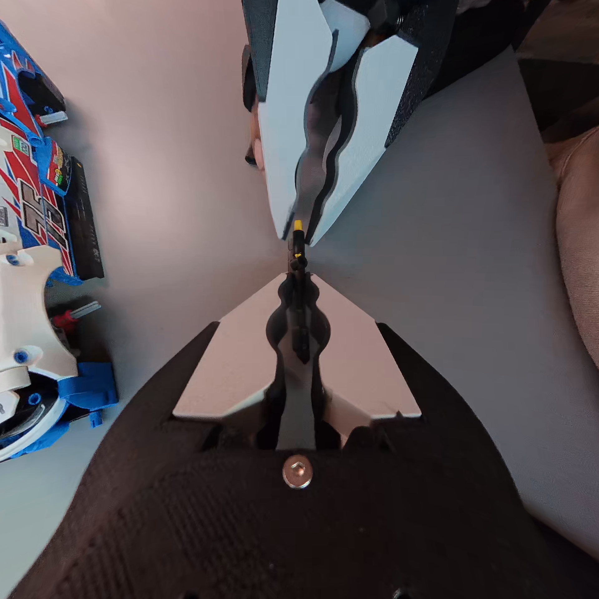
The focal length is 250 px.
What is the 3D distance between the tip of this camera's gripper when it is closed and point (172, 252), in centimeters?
8.9

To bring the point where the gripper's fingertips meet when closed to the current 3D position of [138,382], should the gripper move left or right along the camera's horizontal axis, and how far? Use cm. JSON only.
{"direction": "left", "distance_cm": 9.4}

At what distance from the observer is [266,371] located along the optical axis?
0.08m

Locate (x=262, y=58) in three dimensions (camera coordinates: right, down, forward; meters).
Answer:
(-0.016, -0.101, 0.105)

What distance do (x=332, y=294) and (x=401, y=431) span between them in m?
0.06

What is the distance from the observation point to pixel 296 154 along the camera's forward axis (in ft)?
0.40

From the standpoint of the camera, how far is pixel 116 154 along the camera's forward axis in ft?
0.62

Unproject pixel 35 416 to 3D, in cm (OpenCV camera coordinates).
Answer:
(-11.6, 5.2, 11.1)

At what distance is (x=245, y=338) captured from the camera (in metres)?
0.09

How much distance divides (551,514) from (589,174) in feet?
0.69

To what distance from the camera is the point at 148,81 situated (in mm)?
211

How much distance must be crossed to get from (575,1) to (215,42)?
2.30 metres

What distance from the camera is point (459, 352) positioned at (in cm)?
15.4

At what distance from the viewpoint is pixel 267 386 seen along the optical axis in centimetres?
7.2

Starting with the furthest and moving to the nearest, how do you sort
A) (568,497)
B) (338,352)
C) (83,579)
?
(568,497)
(338,352)
(83,579)

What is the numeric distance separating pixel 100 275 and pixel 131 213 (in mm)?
48

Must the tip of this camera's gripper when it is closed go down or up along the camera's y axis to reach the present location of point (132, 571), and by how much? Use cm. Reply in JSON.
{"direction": "down", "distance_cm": 5.6}

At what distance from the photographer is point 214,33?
0.742ft

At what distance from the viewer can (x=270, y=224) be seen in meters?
0.18

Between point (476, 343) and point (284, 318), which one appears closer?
point (284, 318)

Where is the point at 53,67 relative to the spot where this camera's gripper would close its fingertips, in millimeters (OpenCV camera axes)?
(-208, -182, 60)

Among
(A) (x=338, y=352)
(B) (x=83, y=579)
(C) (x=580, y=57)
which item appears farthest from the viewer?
(C) (x=580, y=57)

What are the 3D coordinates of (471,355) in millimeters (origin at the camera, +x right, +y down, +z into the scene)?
(105, 34, 154)

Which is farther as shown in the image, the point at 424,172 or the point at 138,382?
the point at 424,172

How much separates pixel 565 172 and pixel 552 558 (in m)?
0.24

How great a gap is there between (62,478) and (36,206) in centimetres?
15.1
